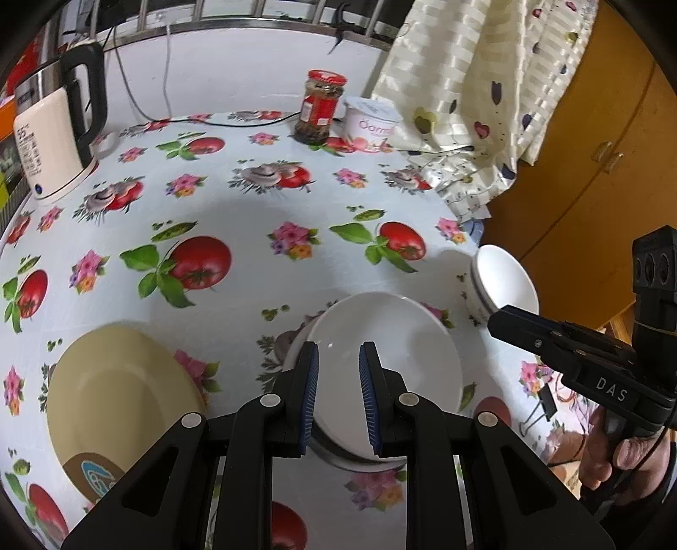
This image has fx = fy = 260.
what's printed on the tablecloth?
Tomatoes, green leaves and pink flowers

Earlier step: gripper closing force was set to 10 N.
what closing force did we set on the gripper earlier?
The gripper closing force was set to 10 N.

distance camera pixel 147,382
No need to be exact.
~141 mm.

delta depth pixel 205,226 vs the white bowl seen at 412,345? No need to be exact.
~74 mm.

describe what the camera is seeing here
A black two-jaw gripper is over a table with a patterned cloth, with white dishes, a beige plate, a kettle and a jar on it, while a hand holds a black device at the right.

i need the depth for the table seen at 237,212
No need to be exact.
~283 mm.

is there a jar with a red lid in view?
Yes, a jar with a red lid is near the back of the table.

